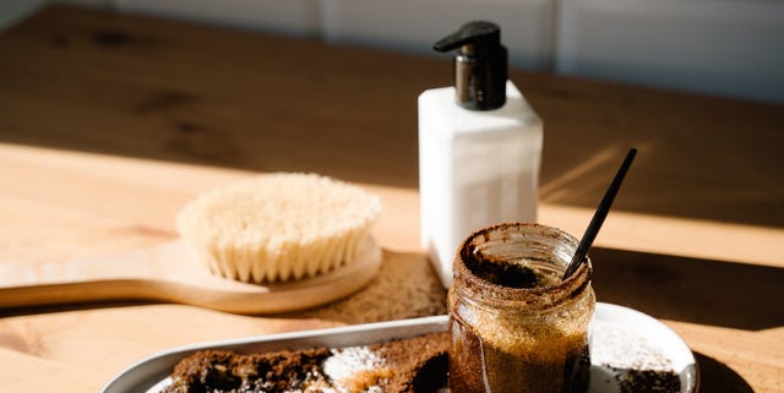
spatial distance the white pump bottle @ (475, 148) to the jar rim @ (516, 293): 13.4 cm
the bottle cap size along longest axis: 5.1 cm
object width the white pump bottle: 7.1 cm
